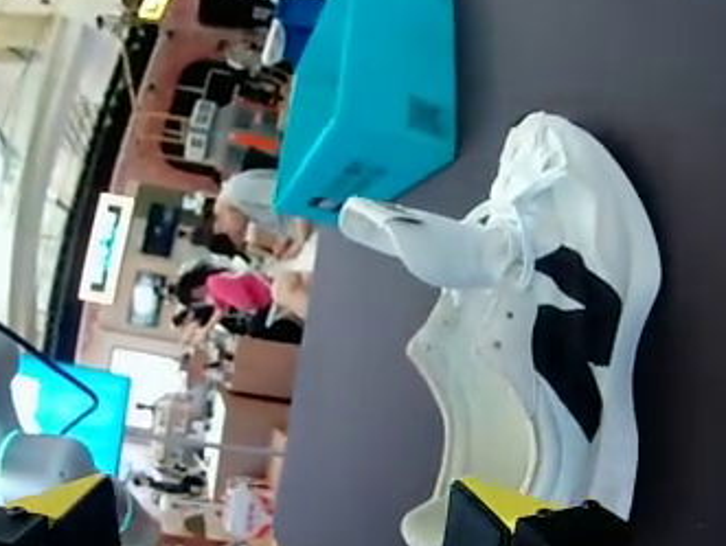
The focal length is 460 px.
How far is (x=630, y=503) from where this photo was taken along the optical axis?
0.664 feet

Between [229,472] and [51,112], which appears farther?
[51,112]

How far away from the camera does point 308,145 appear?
820 millimetres

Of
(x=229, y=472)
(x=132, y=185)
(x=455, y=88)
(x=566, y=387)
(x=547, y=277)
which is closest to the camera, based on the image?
(x=566, y=387)

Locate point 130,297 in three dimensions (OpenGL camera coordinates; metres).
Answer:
(-3.161, -0.293, -5.746)

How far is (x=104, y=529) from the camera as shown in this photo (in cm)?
8.7

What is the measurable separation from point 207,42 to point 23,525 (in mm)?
7450

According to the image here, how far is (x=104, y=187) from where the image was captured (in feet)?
19.491

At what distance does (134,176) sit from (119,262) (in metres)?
1.307

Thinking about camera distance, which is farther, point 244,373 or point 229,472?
point 244,373

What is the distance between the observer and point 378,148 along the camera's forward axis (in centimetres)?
50.1

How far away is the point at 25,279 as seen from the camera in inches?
189.54

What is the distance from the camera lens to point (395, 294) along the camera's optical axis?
58.4cm

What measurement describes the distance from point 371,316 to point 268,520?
1912mm

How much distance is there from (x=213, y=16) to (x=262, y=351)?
5.335 metres

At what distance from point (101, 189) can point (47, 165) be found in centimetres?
106.1

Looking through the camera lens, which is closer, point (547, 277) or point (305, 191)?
point (547, 277)

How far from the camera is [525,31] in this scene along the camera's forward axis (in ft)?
1.277

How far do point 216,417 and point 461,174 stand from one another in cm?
269.3

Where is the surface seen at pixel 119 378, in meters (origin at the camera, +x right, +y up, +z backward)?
(-0.822, -0.353, -1.385)

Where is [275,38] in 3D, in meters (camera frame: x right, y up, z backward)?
(-0.629, 1.907, -3.343)

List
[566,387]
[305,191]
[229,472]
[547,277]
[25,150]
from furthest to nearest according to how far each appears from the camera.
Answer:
1. [25,150]
2. [229,472]
3. [305,191]
4. [547,277]
5. [566,387]

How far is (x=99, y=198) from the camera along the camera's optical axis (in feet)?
19.243
